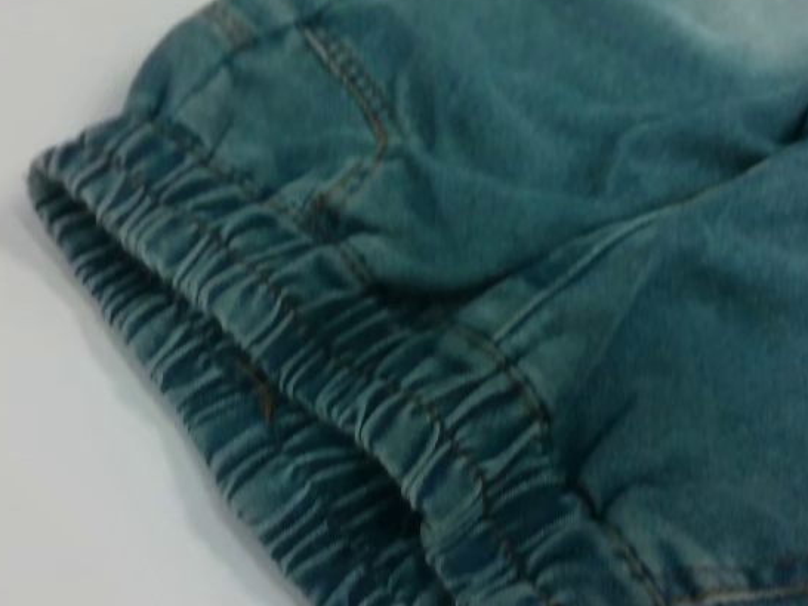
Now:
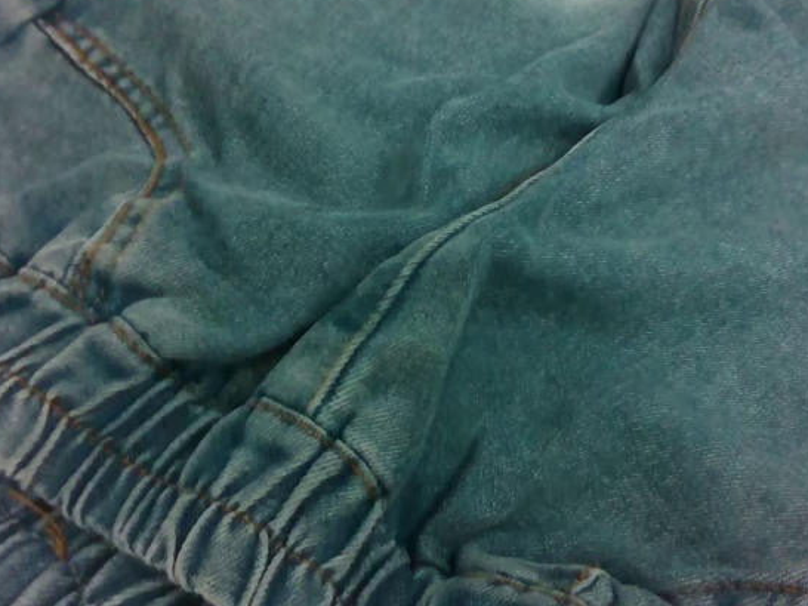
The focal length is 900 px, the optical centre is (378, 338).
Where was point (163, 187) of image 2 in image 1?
[387, 156]
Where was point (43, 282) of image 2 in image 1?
[286, 209]
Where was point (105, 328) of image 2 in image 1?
[332, 249]
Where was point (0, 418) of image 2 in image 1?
[243, 303]
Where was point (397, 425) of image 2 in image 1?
[567, 363]
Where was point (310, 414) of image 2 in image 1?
[493, 342]
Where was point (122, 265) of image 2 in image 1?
[349, 205]
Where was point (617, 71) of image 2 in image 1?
[794, 120]
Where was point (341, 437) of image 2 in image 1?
[514, 364]
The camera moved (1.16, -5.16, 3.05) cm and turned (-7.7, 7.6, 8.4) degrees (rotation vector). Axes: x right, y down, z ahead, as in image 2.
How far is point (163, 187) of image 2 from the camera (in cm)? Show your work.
Match in image 1: (387, 156)
Lens distortion: small
Corrected for the turn = (387, 156) rotated by (7.7, -7.6, -8.4) degrees = (228, 33)
Shift in y = 33 − 187 = -154 px
Pixels from centre = 33 − 338 = -305 px
Depth = (focal length × move down − pixels from centre × move ahead) / shift = (900 × (-5.16) − (-305) × 3.05) / (-154) = (-4644 − (-930.25)) / (-154) = -3713.75 / (-154) = 24.1 cm
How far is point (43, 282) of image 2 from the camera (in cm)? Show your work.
Match in image 1: (286, 209)
Lens distortion: small
Corrected for the turn = (286, 209) rotated by (7.7, -7.6, -8.4) degrees = (131, 103)
Shift in y = 103 − 282 = -179 px
Pixels from centre = 103 − 338 = -235 px
Depth = (focal length × move down − pixels from centre × move ahead) / shift = (900 × (-5.16) − (-235) × 3.05) / (-179) = (-4644 − (-716.75)) / (-179) = -3927.25 / (-179) = 21.9 cm
